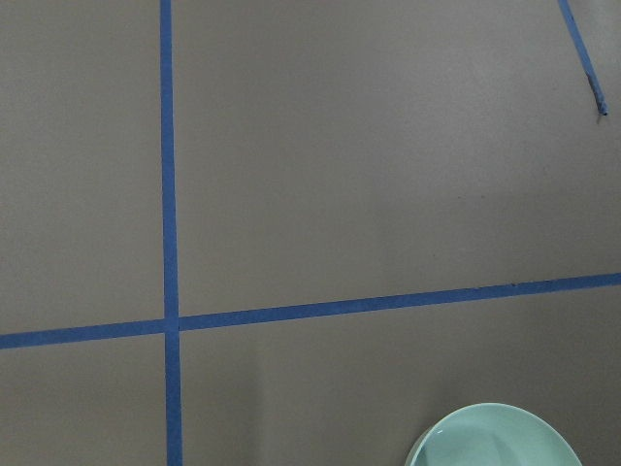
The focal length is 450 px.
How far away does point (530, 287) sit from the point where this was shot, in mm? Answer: Approx. 354 mm.
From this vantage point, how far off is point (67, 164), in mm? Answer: Approx. 347 mm.
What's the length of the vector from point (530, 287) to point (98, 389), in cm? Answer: Approx. 32.4 cm.
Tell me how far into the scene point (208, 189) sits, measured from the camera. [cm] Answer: Approx. 35.2 cm.
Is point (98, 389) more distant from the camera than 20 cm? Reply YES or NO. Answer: YES.
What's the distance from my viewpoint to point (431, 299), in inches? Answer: Approx. 13.5 in.
